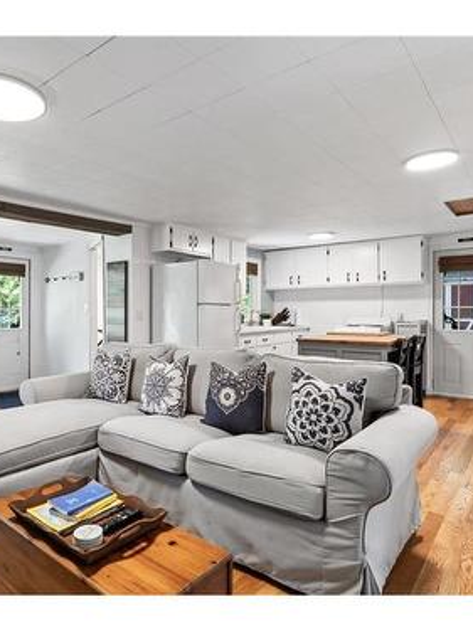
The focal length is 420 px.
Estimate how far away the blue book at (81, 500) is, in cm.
158.0
